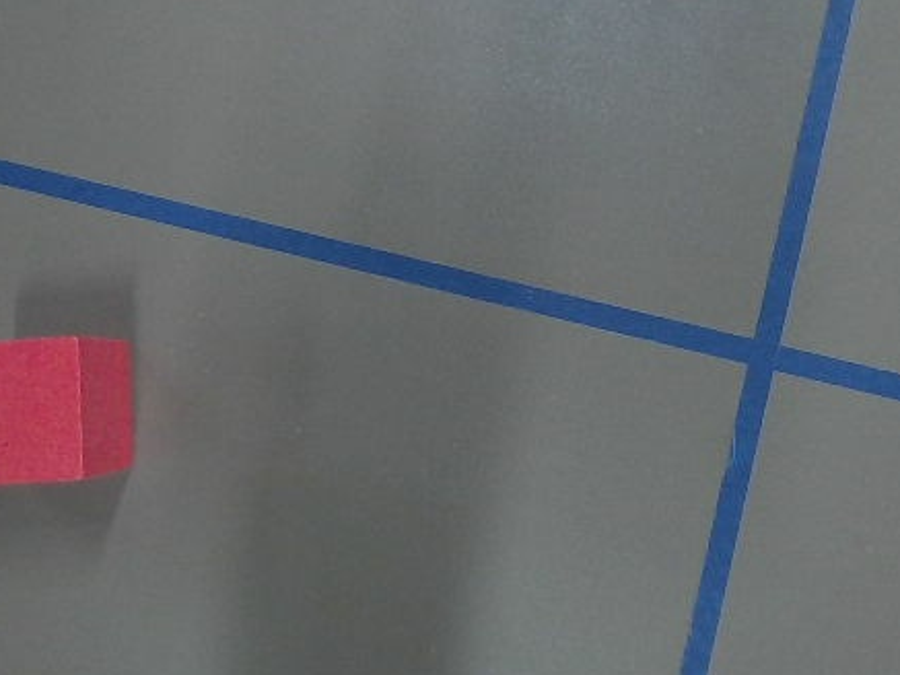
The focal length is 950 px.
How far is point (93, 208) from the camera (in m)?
0.393
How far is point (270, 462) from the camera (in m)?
0.378
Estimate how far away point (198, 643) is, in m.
0.373
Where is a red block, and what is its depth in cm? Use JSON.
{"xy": [40, 408], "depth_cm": 33.4}
